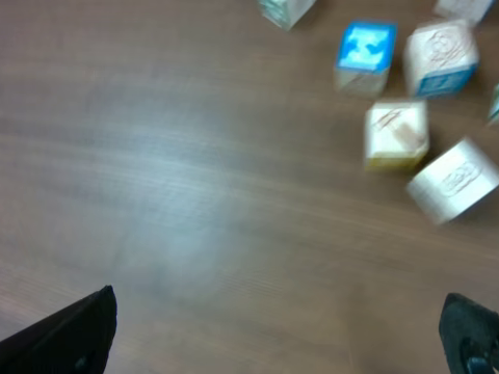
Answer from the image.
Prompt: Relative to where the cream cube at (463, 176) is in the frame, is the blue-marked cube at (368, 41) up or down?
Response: up

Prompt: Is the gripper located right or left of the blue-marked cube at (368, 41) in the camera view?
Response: left

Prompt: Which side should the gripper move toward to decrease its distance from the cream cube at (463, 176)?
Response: right

